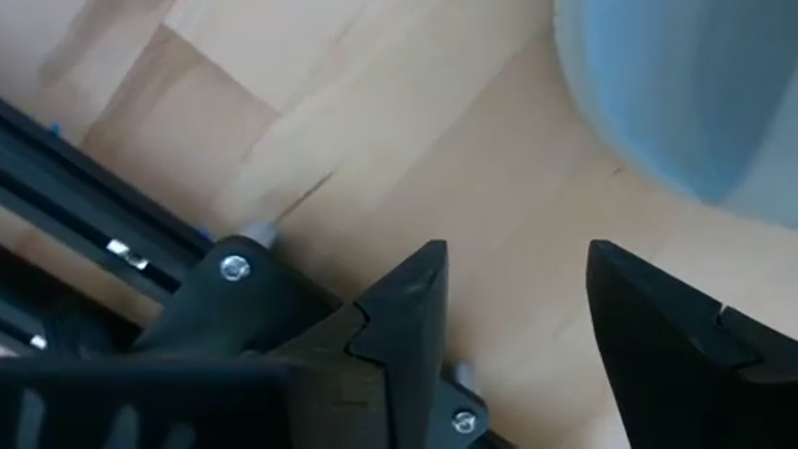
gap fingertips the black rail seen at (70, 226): 150 mm
